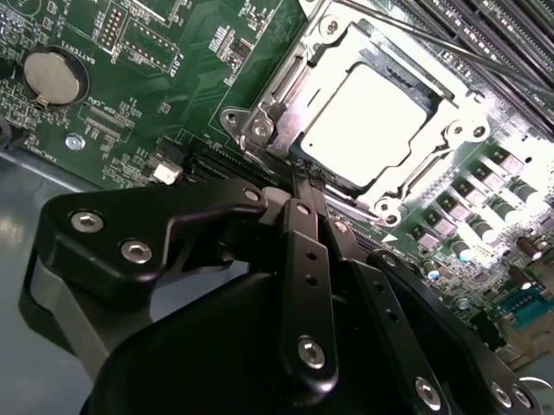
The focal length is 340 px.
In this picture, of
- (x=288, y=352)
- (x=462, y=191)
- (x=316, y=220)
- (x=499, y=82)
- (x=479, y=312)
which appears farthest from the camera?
(x=479, y=312)

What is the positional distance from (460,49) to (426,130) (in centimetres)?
3.3

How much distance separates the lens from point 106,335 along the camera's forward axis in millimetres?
63

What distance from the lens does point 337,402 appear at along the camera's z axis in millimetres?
64

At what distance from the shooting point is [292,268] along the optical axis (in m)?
0.084

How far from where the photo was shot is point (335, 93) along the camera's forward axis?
0.441ft

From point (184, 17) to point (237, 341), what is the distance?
0.116 metres

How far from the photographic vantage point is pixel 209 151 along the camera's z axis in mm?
151

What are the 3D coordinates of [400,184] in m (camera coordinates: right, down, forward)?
(0.058, -0.010, 0.159)

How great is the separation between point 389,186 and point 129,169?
121mm

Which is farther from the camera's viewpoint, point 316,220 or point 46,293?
point 316,220

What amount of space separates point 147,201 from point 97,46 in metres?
0.083

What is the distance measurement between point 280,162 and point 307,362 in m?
0.102

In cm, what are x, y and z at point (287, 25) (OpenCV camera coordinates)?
(0.4, -6.8, 12.8)

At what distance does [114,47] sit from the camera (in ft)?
0.429

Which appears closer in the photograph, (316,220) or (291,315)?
(291,315)

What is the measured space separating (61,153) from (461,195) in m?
0.187

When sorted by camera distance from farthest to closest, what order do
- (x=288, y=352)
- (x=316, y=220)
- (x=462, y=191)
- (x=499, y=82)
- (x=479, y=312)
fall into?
1. (x=479, y=312)
2. (x=462, y=191)
3. (x=499, y=82)
4. (x=316, y=220)
5. (x=288, y=352)

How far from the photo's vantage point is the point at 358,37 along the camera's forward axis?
0.409 ft

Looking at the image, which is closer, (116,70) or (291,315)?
(291,315)

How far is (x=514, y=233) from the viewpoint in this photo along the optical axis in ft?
0.599

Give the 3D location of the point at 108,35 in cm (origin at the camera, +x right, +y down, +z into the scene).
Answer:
(-6.3, -6.5, 12.9)

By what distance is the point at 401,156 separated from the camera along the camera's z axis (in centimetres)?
15.0
